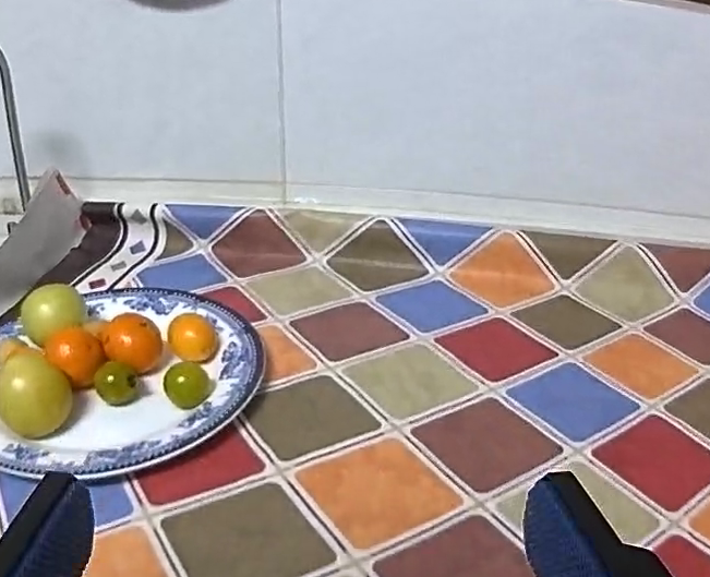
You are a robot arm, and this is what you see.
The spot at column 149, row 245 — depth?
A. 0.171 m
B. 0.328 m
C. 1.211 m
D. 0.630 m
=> D. 0.630 m
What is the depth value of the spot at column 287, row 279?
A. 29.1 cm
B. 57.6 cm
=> B. 57.6 cm
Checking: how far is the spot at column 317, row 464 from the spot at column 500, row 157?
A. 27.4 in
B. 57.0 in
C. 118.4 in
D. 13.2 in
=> D. 13.2 in
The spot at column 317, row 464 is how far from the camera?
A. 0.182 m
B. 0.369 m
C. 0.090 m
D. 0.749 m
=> B. 0.369 m
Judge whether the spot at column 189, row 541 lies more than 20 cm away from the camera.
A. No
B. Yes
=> B. Yes
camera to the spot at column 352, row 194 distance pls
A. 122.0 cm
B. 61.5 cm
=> B. 61.5 cm
